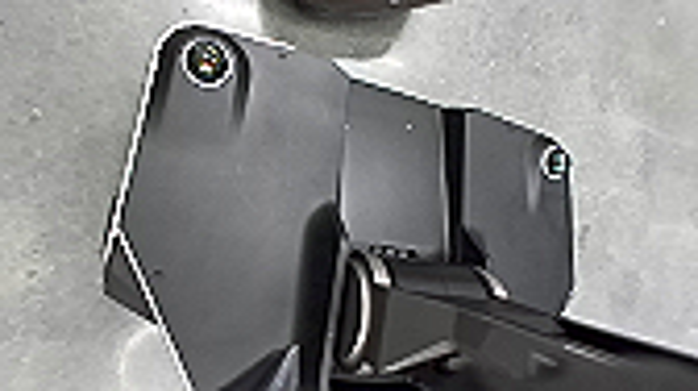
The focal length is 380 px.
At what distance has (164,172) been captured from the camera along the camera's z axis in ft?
1.278

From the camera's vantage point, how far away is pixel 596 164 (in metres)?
1.111

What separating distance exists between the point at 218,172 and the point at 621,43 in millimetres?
1328

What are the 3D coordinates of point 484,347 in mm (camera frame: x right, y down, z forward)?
(92, 103, 256)

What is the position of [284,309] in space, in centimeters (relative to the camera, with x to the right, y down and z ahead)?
(-6.9, 12.3, 40.6)

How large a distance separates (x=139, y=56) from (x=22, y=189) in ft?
0.932

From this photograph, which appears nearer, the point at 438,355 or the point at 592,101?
the point at 438,355

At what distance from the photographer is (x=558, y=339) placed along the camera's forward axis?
0.239 m

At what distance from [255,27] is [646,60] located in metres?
1.249

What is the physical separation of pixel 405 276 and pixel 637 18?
4.474 ft

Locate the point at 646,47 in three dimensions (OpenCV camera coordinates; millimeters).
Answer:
(963, -479, 1221)

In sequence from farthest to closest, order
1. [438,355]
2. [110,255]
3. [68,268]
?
[68,268] > [110,255] > [438,355]

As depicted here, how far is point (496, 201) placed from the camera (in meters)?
0.568

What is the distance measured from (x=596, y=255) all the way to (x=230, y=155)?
43.75 inches

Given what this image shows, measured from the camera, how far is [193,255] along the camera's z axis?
0.388 m

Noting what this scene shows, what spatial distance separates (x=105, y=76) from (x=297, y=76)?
0.391 m

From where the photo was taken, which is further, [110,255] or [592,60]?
[592,60]

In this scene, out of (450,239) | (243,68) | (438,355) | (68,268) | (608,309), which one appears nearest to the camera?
(438,355)

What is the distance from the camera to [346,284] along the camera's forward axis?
398mm

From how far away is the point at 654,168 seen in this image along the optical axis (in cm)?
122.1

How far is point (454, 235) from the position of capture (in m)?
0.544

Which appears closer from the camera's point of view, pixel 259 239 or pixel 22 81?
pixel 259 239

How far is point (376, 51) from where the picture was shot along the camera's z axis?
836 mm
